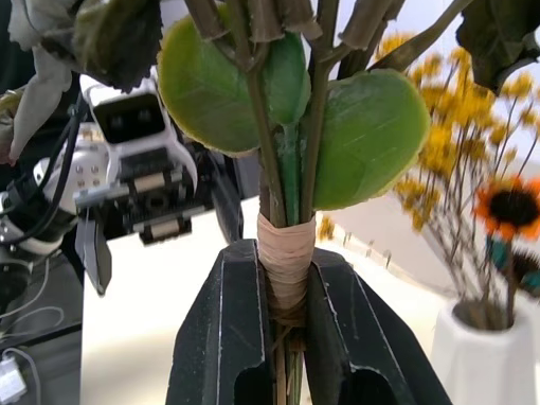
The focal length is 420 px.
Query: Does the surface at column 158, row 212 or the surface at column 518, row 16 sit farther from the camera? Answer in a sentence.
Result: The surface at column 158, row 212 is further away.
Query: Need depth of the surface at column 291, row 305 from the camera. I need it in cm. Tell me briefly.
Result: Somewhere near 8.1cm.
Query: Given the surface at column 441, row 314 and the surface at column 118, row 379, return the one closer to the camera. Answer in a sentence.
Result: That's the surface at column 441, row 314.
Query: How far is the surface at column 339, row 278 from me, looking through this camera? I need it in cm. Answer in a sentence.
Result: The depth is 7.6cm.
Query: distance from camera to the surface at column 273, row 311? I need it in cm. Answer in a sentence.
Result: It's about 8.2cm away.
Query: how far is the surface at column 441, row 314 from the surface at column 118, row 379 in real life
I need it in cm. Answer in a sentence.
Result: My estimate is 31.1cm.
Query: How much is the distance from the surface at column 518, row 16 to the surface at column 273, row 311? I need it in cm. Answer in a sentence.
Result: It's about 8.8cm.
